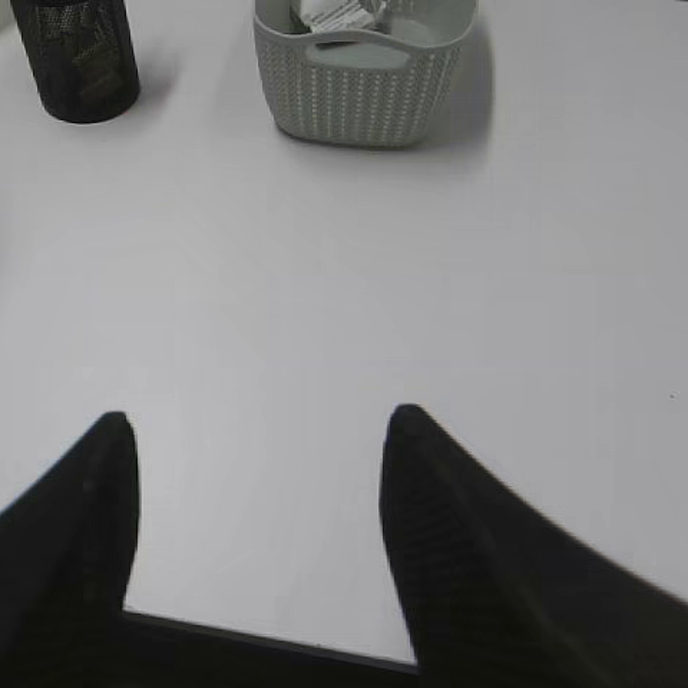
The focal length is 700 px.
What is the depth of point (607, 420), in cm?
37.7
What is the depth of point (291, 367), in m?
0.402
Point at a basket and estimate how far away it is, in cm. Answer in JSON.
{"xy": [373, 92], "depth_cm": 46.7}
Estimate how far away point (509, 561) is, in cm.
7.5
